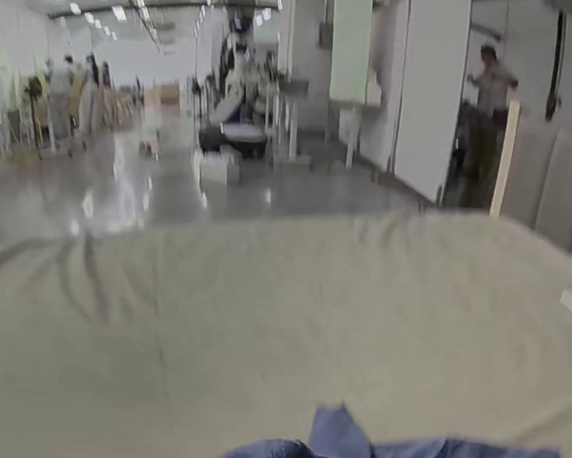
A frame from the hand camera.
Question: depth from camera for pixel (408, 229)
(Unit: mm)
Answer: Somewhere near 984 mm.

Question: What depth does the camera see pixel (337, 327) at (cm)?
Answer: Roughly 55.5 cm from the viewpoint.

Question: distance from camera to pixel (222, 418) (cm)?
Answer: The depth is 37.3 cm.

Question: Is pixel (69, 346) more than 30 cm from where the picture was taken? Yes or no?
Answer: Yes.

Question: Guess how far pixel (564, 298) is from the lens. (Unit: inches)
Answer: It's roughly 27.5 in from the lens.

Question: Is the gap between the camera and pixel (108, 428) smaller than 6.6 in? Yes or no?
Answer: No.

